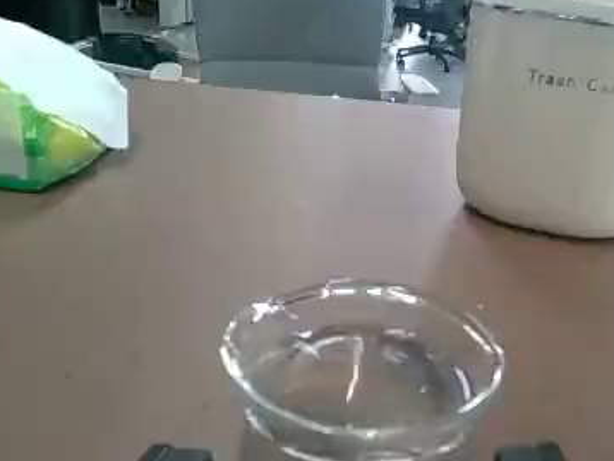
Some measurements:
Between the spot at (x=223, y=264) and the spot at (x=397, y=179), the one that comes first in depth is the spot at (x=223, y=264).
Looking through the camera, the spot at (x=174, y=28) is about 6052mm away.
From where the picture was taken, the spot at (x=259, y=117) is about 595mm away.
From the camera's viewpoint, the farther of the spot at (x=532, y=249) and the spot at (x=590, y=317) is the spot at (x=532, y=249).
Measured from the camera, the spot at (x=592, y=120) is 339mm away.
